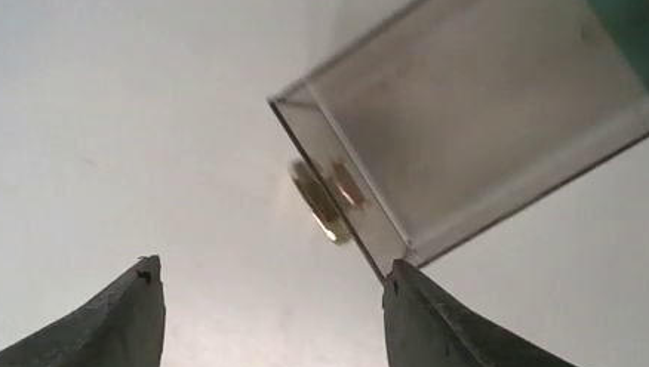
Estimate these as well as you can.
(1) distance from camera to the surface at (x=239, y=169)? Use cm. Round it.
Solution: 30 centimetres
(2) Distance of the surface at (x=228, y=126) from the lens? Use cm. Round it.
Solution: 30 centimetres
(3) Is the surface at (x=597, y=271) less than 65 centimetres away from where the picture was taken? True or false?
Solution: true
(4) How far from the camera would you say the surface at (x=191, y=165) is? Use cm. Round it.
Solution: 31 centimetres
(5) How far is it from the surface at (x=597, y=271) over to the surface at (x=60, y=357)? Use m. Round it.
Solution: 0.24 metres
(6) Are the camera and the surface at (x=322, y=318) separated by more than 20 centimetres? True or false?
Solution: true
